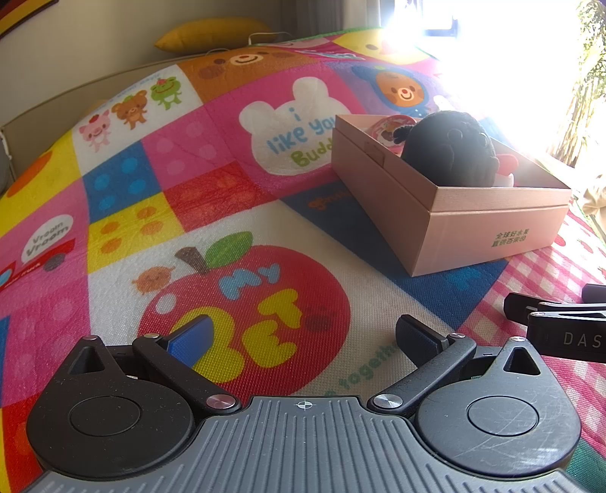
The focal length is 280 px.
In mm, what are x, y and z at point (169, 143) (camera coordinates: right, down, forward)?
(-171, -136, 314)

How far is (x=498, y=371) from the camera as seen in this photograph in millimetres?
61

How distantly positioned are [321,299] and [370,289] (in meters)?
0.033

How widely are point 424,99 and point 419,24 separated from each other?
2723 mm

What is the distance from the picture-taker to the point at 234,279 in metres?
0.185

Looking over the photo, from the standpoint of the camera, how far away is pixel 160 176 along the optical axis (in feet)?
0.982

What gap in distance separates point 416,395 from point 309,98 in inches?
14.82

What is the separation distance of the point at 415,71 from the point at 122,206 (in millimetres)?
520

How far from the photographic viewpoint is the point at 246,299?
0.172 metres

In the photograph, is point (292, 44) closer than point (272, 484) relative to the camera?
No

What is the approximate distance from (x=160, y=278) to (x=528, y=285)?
0.933 feet

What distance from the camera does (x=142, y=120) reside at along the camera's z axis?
1.015ft

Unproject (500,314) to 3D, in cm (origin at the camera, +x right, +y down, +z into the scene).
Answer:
(13.4, 4.4, 15.5)

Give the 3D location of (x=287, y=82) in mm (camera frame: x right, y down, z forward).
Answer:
(-22, -234, 345)

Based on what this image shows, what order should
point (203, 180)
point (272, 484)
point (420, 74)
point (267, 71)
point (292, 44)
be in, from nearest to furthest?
point (272, 484) < point (203, 180) < point (267, 71) < point (420, 74) < point (292, 44)

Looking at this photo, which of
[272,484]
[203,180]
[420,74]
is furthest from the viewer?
[420,74]

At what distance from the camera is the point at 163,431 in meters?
0.044

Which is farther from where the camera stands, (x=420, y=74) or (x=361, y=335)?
(x=420, y=74)

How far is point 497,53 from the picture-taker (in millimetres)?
1452

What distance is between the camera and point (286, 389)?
0.125 metres

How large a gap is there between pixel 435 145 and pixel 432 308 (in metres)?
0.102

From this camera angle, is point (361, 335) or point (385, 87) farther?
point (385, 87)

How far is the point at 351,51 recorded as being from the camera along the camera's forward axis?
20.29 inches
